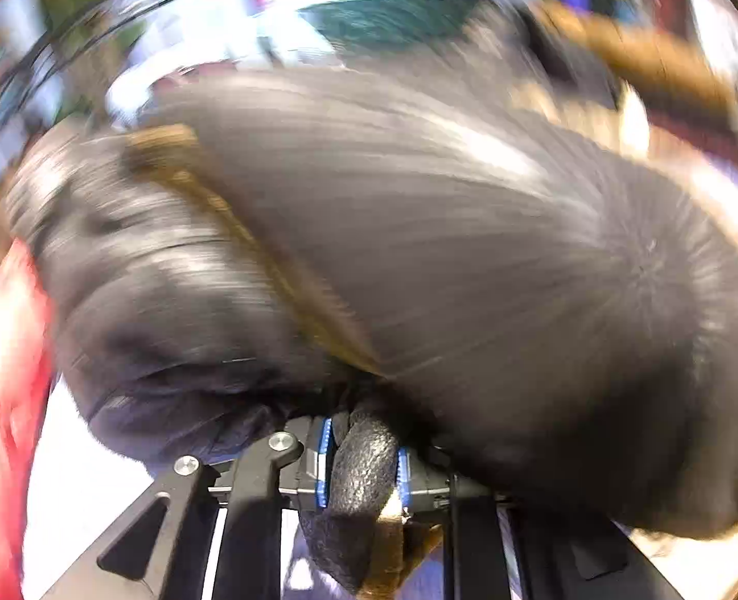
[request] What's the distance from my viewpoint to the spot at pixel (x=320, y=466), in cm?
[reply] Roughly 7.9 centimetres from the viewpoint.
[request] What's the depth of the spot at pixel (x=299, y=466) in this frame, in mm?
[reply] It's about 80 millimetres away.
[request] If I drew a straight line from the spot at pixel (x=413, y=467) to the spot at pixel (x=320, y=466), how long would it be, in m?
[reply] Around 0.026 metres.
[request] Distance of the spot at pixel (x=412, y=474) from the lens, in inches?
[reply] Close to 3.0 inches.
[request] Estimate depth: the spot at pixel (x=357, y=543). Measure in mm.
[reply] Its depth is about 70 millimetres.
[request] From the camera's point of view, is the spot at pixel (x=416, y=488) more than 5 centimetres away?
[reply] Yes
